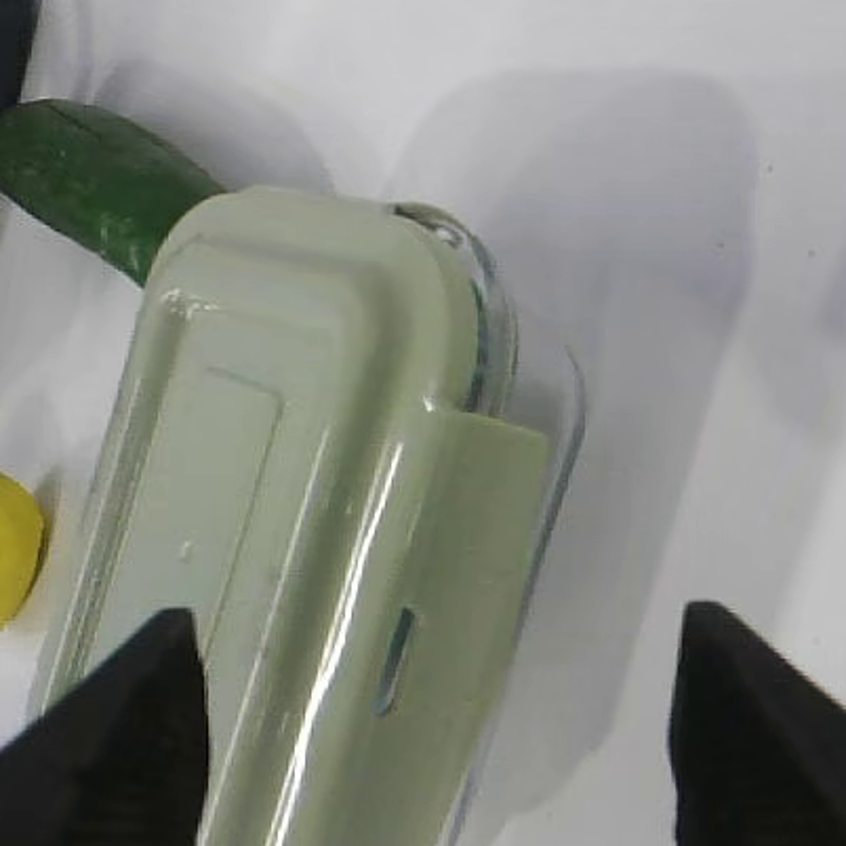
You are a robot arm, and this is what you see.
Give me the side offset to the lunch box @ 323,583, measured from the fingertips. (in inches)
left: 0.7 in

In the direction the fingers point, how far is the lunch box @ 323,583 ahead of the jaws?
A. 6.5 in
B. 1.9 in
C. 12.0 in
D. 3.5 in
B

